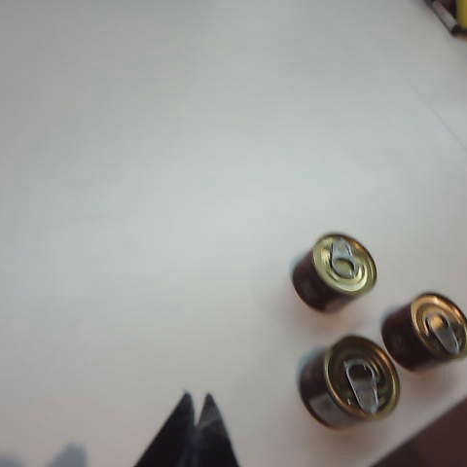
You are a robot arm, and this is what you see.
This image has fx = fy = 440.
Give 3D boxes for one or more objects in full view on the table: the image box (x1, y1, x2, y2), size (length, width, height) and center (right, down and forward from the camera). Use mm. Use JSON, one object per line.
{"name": "small tin can", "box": [300, 336, 400, 428], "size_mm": [52, 50, 37], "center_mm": [74, 100, 292]}
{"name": "small tin can", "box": [292, 234, 377, 311], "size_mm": [53, 50, 36], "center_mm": [75, 33, 339]}

